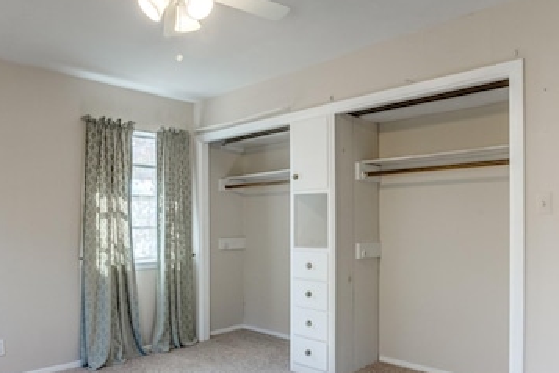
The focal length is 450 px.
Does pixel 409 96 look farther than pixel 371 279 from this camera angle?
No

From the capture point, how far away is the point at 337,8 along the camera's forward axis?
110 inches

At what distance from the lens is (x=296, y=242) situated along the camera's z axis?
3833 mm

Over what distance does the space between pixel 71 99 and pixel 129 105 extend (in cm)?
55

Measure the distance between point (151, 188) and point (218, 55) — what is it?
1588 millimetres

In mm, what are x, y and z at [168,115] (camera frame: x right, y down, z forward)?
(-1141, -716, 4593)

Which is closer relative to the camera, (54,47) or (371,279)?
(54,47)

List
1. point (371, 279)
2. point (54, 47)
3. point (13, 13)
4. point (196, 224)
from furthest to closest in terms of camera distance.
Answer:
1. point (196, 224)
2. point (371, 279)
3. point (54, 47)
4. point (13, 13)

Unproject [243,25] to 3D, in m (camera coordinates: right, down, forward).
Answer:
(-0.24, -1.04, 3.01)

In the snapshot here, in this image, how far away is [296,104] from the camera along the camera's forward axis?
3.86 meters

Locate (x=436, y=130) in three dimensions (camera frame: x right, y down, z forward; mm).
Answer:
(1270, -442, 3780)

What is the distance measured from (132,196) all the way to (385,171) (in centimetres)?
235

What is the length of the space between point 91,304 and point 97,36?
2166 millimetres

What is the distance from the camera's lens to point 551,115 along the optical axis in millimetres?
2543

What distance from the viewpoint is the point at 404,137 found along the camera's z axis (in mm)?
3958

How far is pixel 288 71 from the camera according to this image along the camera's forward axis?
12.9ft

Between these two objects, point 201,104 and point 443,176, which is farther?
point 201,104

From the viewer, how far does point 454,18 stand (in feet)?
9.70

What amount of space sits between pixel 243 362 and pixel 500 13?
3223mm

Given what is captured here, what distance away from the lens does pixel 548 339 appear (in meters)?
2.48

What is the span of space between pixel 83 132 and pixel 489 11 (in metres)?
3.21

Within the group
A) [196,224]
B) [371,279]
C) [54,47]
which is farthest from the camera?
[196,224]

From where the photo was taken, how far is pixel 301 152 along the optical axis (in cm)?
375
